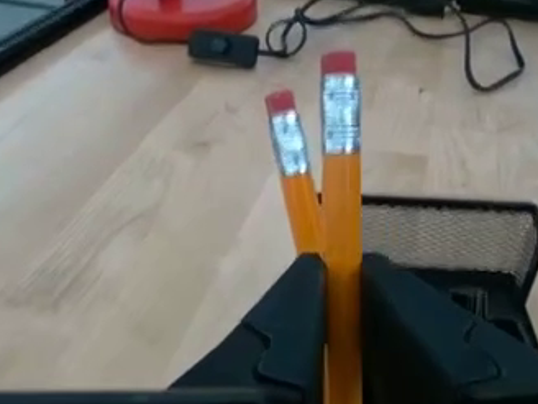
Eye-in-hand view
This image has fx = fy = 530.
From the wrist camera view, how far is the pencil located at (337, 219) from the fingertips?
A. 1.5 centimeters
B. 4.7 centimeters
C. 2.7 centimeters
A. 1.5 centimeters
